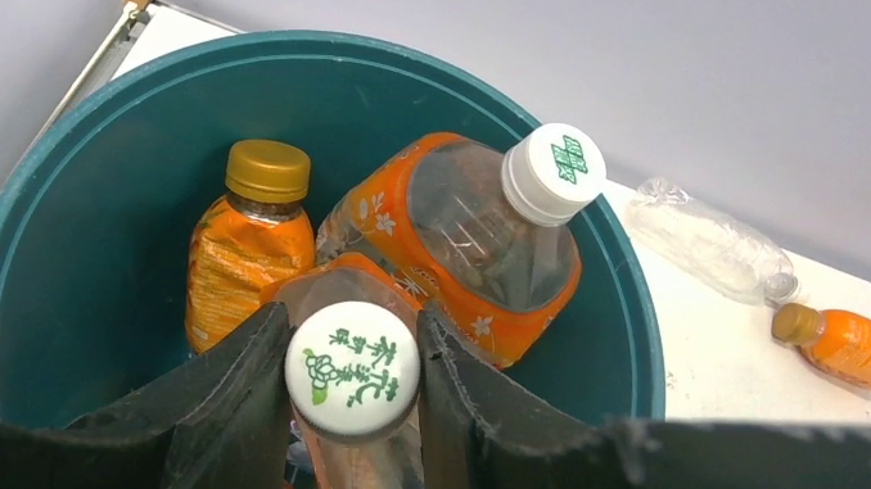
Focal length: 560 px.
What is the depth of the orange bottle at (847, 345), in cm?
55.1
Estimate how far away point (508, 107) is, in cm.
25.1
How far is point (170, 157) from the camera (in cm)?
26.2
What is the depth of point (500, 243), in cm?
20.0
